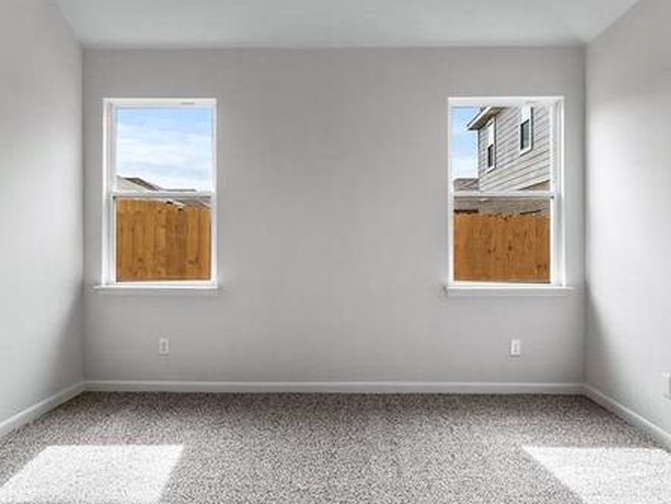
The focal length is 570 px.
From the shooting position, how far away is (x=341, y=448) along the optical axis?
121 inches

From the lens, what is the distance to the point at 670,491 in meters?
2.56

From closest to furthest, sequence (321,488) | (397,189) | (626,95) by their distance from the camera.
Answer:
1. (321,488)
2. (626,95)
3. (397,189)

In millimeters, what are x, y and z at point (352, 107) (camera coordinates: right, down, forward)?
(123, -1035, 4057)

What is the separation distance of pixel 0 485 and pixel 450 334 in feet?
9.11

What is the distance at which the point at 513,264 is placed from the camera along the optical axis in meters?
4.22

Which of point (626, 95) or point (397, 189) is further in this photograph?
point (397, 189)

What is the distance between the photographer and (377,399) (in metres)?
3.96

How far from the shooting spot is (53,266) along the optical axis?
3720mm

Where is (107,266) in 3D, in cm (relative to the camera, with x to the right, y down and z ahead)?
(-165, 9, 419)

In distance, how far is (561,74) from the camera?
13.2ft

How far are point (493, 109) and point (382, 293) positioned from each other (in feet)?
5.35

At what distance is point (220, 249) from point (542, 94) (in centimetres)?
254

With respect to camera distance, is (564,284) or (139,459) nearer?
(139,459)

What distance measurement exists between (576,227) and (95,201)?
3454mm

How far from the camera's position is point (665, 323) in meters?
3.06

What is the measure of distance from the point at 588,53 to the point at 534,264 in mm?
1535

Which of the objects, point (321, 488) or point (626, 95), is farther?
point (626, 95)

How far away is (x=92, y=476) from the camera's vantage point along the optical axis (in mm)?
2739

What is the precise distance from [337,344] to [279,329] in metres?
0.42

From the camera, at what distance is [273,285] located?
4117 millimetres

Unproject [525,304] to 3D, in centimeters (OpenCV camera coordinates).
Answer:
(136, 36, 408)

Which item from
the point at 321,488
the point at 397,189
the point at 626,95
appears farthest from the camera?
the point at 397,189
